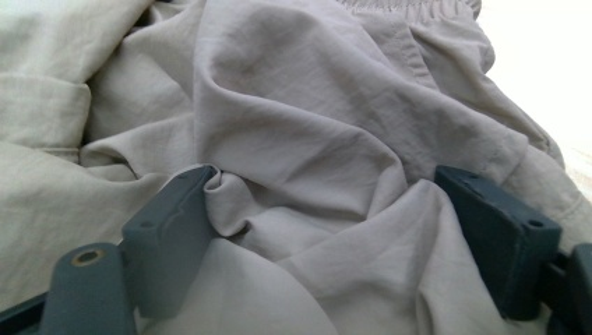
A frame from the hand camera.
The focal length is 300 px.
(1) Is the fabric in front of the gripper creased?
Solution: Yes, it has plenty of folds and creases.
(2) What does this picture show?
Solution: A close-up of pale grey and beige fabric, with stitched seams and a gathered edge, bunched up between the dark jaws of a gripper.
(3) Which one is farther, camera-wise: the spot at pixel [370, 112] or the spot at pixel [109, 55]?
Solution: The spot at pixel [109, 55]
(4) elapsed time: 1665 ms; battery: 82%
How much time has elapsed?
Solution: 1665 ms
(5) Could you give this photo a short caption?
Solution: Gripper closing in on rumpled clothing
